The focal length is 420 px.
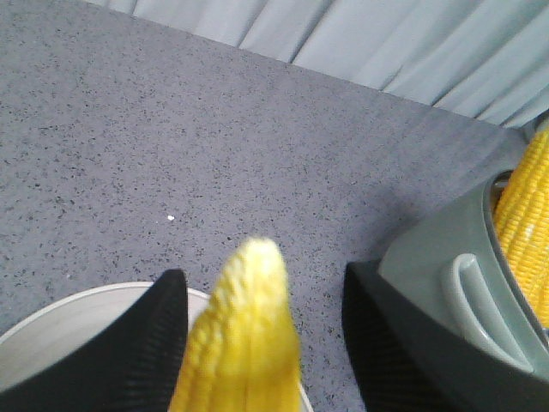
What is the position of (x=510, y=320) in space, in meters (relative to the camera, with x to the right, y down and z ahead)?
(0.136, 0.073, 0.236)

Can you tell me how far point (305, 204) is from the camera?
412 millimetres

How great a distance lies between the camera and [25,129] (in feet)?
1.007

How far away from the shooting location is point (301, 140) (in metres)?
0.488

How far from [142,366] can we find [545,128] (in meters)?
0.332

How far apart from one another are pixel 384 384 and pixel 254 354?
0.095 ft

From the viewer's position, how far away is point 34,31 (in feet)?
1.221

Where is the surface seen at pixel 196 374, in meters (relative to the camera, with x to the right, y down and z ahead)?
(-0.016, 0.044, 0.101)

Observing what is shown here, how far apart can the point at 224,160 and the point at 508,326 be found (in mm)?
259

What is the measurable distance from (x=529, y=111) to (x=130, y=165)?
0.806 metres

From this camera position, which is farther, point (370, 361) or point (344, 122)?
point (344, 122)

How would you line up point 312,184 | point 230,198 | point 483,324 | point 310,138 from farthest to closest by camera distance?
point 310,138 → point 312,184 → point 230,198 → point 483,324

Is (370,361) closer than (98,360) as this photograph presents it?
No

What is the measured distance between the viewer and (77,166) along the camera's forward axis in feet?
1.020

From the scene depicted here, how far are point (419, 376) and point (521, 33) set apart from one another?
0.714 meters

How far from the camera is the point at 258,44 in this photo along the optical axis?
1.764 ft

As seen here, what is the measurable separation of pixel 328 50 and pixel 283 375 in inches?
21.06

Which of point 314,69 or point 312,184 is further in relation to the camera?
point 314,69

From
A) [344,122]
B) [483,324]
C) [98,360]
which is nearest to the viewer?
[98,360]

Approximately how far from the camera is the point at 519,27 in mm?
625

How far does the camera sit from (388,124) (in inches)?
24.53

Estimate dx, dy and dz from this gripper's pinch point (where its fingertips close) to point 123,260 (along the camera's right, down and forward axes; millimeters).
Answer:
(-94, 18, 163)

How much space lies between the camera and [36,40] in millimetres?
367

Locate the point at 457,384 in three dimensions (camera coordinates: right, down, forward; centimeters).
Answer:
(2.9, 2.9, 6.4)

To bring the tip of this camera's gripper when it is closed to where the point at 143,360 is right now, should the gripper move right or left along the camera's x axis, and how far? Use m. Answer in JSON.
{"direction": "left", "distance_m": 0.023}

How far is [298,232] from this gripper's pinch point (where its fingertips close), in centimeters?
26.4

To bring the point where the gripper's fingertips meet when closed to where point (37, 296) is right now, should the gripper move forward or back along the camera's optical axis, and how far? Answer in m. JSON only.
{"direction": "forward", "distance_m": 0.121}
